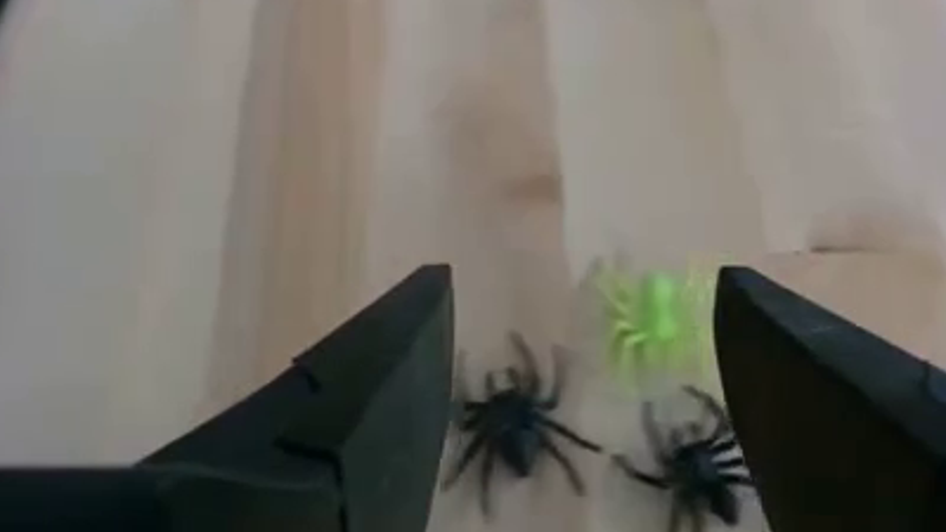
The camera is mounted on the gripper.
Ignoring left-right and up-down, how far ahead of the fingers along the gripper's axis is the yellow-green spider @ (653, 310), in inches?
1.7in
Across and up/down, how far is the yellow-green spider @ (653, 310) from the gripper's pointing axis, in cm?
right: 1.5cm, then down: 2.6cm
